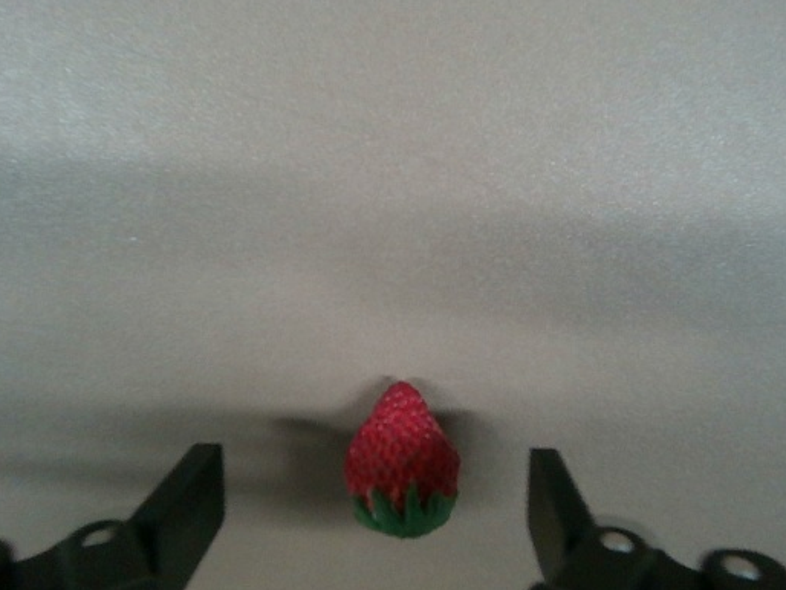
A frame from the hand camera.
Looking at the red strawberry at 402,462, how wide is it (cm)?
Approx. 2.9 cm.
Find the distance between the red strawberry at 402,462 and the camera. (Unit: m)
Approx. 0.150 m.
